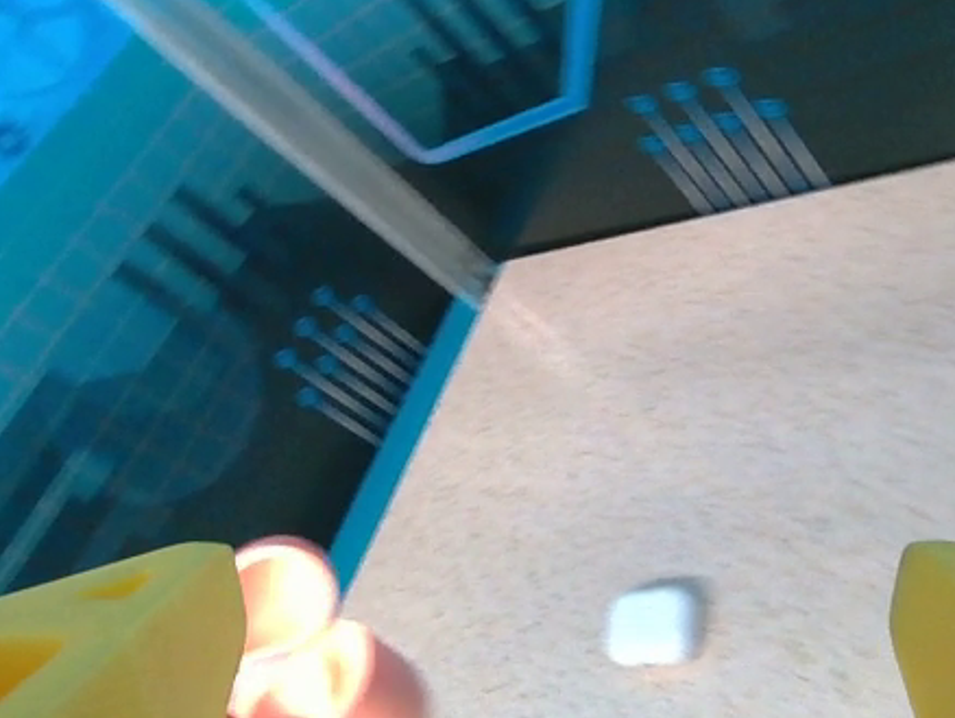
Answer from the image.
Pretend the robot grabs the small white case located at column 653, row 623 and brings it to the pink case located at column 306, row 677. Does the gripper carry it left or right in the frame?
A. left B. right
A.

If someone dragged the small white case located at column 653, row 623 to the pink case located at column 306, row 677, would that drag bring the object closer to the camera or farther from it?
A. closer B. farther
A.

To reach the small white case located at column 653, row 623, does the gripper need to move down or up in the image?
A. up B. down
B.

